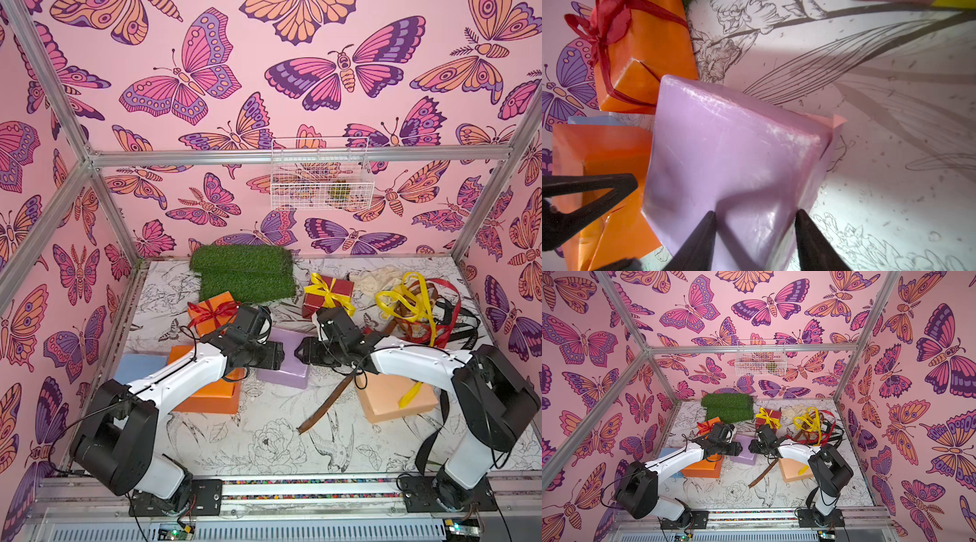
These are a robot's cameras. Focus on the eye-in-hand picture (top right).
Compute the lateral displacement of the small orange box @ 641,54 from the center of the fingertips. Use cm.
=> Roughly 12.1 cm to the left for the small orange box @ 641,54.
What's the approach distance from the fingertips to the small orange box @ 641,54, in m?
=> About 0.114 m, forward only.
